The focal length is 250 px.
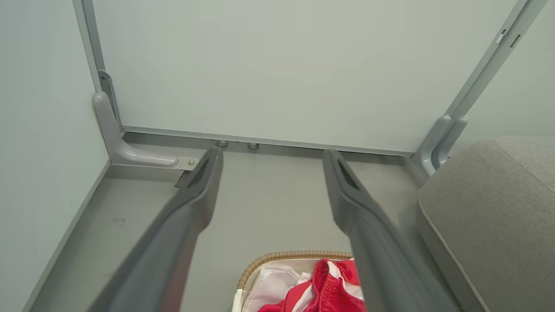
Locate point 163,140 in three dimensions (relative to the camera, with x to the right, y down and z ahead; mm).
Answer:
(-362, -50, 767)

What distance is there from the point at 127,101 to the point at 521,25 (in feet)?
3.423

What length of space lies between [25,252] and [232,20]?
0.549 metres

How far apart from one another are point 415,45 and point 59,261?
36.81 inches

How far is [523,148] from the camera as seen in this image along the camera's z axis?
0.474 meters

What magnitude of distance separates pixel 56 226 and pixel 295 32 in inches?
23.83

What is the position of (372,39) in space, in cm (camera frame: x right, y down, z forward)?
(23.1, -28.3, 58.9)

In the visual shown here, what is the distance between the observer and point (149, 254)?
0.061 metres

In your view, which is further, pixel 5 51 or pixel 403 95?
pixel 403 95

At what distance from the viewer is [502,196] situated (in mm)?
448

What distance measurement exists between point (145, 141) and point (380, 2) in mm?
742

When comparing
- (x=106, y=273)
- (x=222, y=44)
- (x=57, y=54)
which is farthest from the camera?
(x=222, y=44)

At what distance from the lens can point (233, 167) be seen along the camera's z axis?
75.5cm

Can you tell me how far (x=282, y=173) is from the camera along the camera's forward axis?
777mm

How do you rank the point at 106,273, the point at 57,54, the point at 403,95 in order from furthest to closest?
the point at 403,95, the point at 106,273, the point at 57,54

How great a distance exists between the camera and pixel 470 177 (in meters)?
0.508

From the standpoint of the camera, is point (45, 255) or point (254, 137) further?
point (254, 137)

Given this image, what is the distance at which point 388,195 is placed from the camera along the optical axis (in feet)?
2.605

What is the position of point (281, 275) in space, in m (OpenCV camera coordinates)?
(0.007, 0.201, 0.423)

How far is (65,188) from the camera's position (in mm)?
407

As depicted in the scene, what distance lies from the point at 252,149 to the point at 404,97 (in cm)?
48.9

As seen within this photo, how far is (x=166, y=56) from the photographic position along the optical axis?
553 mm

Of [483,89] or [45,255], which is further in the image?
[483,89]
